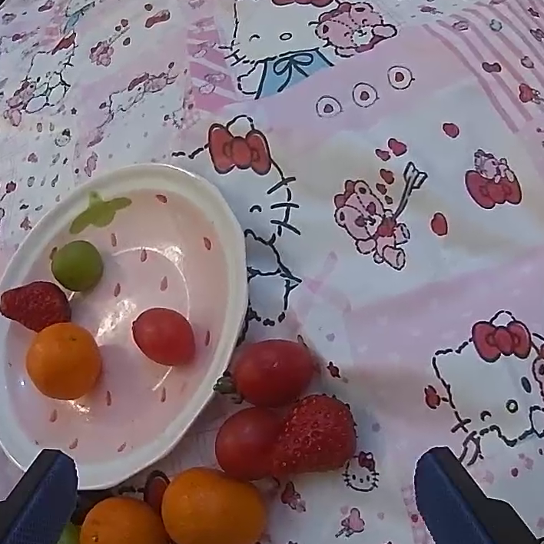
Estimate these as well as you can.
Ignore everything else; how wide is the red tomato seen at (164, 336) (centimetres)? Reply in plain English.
The red tomato seen at (164, 336) measures 3.2 cm across.
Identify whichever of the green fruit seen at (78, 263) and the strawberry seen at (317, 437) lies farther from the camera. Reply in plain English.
Between the green fruit seen at (78, 263) and the strawberry seen at (317, 437), the more distant from the lens is the green fruit.
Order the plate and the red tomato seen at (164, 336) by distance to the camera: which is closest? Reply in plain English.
Of the red tomato seen at (164, 336) and the plate, the one nearer the lens is the red tomato.
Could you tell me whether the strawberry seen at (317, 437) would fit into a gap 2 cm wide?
no
